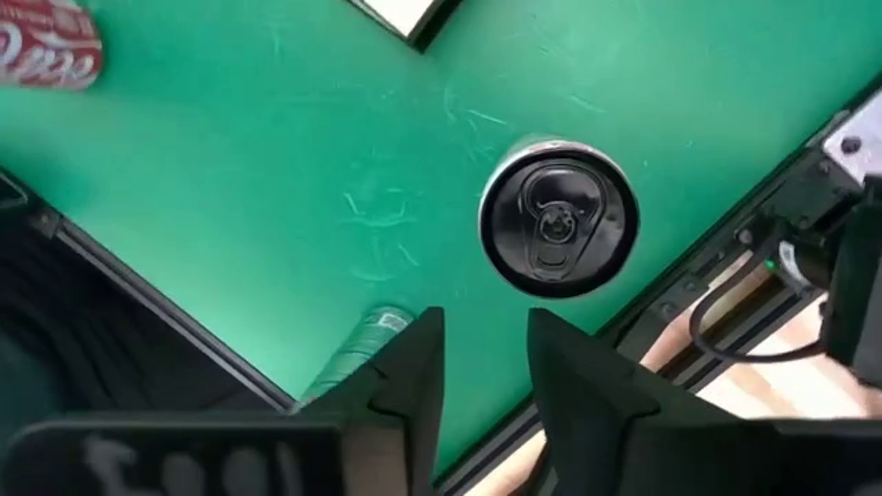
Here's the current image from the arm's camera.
(1) In order to align with the red can at [50, 42], should the arm translate left or right?
Solution: Left.
(2) Distance, please: fingertips to the green can at [383, 321].
Solution: 223 millimeters.
(3) Shift the hand to face the dark can at [558, 212]: how much over and up or down?
Solution: Right 28 millimeters, up 13 millimeters.
